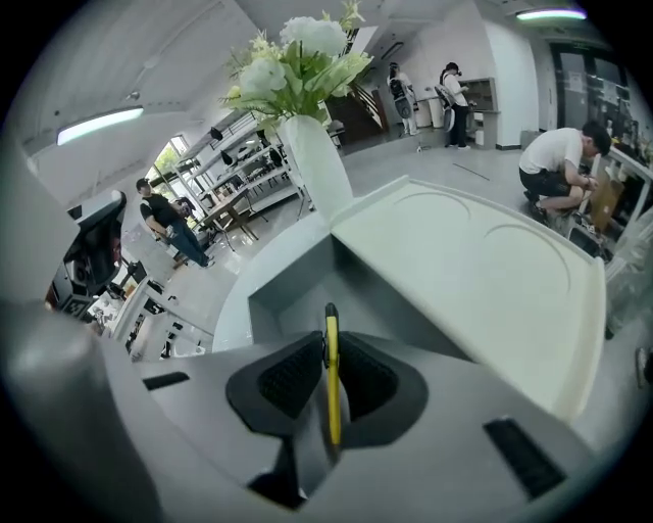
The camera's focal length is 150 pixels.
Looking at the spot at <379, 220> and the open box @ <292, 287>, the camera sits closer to the spot at <379, 220>.
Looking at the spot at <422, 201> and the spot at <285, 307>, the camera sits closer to the spot at <422, 201>.
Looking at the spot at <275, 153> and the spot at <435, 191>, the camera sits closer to the spot at <435, 191>.
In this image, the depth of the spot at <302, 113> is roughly 168 millimeters.
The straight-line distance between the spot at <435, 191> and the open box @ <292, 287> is 221 millimeters.
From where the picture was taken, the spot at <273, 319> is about 192 millimeters away.
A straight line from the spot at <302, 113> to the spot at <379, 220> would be 186 millimeters long.
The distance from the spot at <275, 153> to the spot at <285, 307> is 2603 millimeters.
